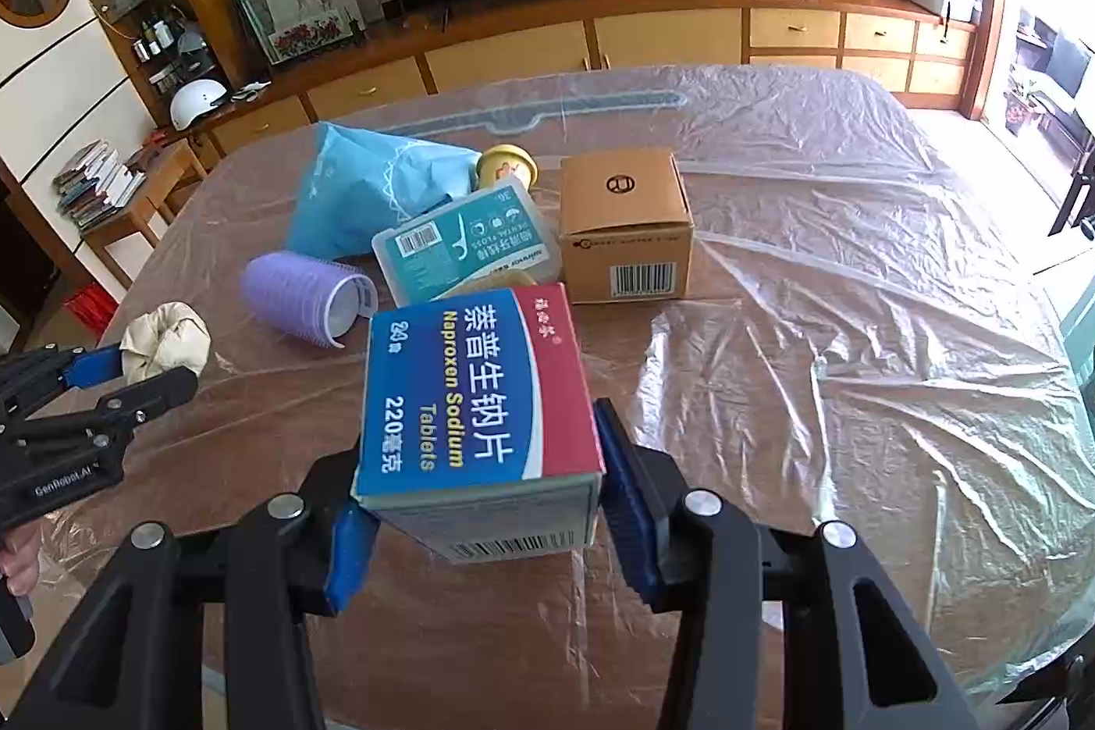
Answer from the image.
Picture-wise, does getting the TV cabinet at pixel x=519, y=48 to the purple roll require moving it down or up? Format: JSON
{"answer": "down"}
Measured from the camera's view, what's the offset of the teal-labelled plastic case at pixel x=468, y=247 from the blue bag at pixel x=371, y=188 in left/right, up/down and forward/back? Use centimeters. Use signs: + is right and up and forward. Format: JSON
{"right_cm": 5.6, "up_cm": -3.7, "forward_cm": -3.5}
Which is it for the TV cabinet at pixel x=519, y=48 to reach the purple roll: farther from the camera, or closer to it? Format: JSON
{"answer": "closer"}
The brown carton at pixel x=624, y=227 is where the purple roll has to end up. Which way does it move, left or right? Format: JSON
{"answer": "right"}
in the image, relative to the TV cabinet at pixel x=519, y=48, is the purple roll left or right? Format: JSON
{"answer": "left"}
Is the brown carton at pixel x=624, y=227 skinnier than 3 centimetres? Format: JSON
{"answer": false}
